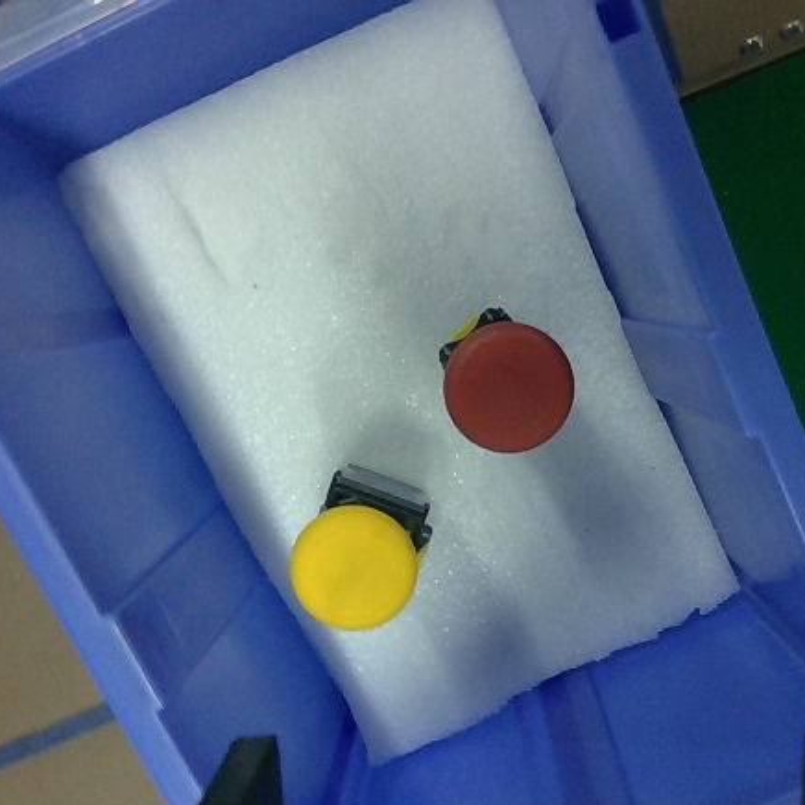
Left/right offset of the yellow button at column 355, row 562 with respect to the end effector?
left by 0.047 metres
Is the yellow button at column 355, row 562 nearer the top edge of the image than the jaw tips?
yes
